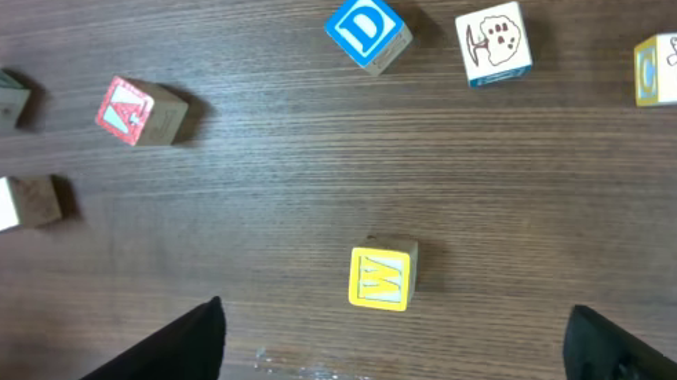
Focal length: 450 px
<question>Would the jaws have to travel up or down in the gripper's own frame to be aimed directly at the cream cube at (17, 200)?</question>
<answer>Down.</answer>
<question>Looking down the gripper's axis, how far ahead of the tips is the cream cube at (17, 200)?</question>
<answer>Approx. 0.160 m.</answer>
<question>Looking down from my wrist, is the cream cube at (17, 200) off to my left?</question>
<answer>yes</answer>
